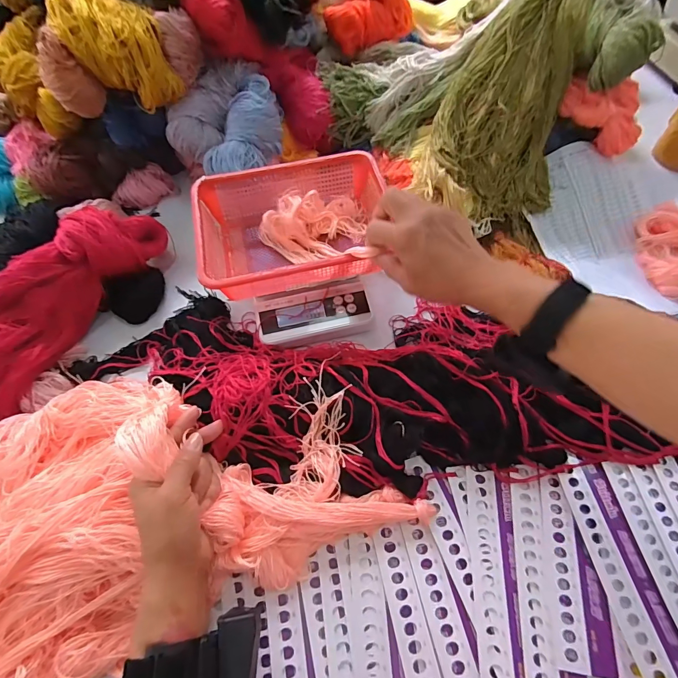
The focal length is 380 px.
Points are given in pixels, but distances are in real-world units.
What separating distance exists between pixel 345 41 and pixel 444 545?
79.1 cm

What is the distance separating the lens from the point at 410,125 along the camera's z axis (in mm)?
584

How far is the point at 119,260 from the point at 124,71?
249mm

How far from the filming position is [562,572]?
0.361 metres

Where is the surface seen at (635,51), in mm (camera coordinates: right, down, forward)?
(371, -358, 488)

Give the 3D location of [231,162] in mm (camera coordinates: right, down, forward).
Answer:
(-153, -248, 534)

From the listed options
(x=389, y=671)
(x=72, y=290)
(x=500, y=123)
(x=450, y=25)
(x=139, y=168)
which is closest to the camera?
(x=389, y=671)

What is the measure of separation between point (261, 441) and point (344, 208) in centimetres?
35.1

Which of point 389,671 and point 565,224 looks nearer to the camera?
point 389,671

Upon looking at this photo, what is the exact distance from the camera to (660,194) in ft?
2.013

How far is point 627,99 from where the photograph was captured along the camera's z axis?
57.3 centimetres

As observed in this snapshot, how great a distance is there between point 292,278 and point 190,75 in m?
0.340

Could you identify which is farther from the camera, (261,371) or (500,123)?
(500,123)

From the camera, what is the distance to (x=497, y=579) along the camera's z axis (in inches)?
14.00

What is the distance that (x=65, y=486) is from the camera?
36.9 centimetres

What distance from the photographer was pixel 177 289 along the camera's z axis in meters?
0.544

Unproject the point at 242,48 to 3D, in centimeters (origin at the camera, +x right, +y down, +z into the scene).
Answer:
(-14.5, -43.5, 57.4)

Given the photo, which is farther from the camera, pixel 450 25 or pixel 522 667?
pixel 450 25

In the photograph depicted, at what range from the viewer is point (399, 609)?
0.343m

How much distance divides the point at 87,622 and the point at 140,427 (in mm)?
182

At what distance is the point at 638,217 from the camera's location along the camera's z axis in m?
0.588

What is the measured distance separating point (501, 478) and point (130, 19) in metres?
0.724

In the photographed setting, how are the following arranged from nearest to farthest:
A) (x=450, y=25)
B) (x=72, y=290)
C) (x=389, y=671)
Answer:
(x=389, y=671)
(x=72, y=290)
(x=450, y=25)
